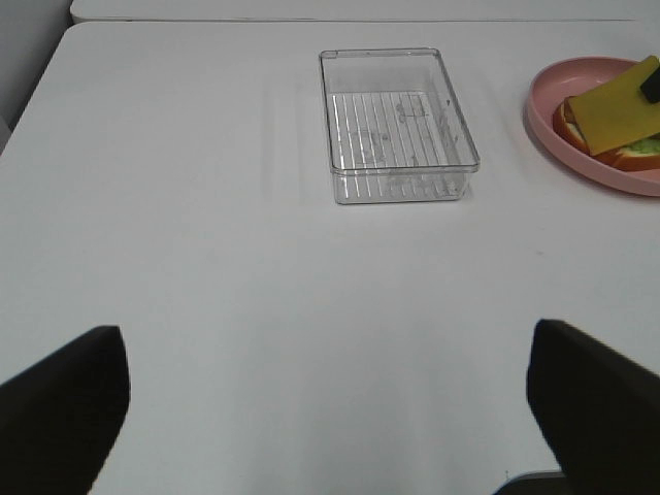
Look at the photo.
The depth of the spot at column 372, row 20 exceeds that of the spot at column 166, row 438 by 356mm.
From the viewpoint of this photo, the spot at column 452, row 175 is 462mm away.
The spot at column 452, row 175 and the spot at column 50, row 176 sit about 379mm from each other.
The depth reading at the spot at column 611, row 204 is 490mm.
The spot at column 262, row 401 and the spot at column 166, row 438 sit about 66mm from each other.
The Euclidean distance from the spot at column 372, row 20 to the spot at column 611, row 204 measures 391mm.
